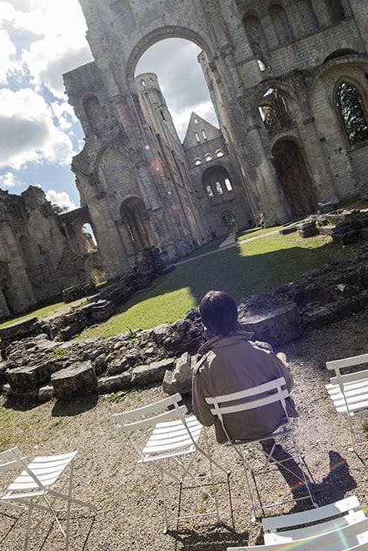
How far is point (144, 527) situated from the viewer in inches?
124

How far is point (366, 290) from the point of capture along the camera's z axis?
5.96 metres

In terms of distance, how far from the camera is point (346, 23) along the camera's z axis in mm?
21050

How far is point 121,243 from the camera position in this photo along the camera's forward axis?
25.7 meters

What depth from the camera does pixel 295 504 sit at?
2.86 meters

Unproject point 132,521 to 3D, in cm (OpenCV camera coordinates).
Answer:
(-41, 198, 327)

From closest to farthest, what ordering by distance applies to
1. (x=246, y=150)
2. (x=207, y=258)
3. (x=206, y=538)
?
(x=206, y=538), (x=207, y=258), (x=246, y=150)

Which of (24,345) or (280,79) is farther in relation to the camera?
(280,79)

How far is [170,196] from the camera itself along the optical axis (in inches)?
984

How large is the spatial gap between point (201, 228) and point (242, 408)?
119 ft

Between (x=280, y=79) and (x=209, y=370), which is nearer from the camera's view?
(x=209, y=370)

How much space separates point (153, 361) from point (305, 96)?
20726 millimetres

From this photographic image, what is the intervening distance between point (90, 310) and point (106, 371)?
240 inches

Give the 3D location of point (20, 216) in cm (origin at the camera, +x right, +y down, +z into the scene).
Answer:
(-1371, -503, 3200)

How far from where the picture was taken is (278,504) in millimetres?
2899

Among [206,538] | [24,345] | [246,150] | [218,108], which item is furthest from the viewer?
[218,108]

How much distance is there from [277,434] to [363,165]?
22.9m

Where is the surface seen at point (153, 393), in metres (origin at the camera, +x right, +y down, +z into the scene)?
(-0.43, 1.69, 5.68)

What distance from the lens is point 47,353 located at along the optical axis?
345 inches

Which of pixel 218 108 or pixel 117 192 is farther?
pixel 218 108

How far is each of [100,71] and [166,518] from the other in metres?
26.0

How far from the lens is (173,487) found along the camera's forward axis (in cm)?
355

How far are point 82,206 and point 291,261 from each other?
2555cm
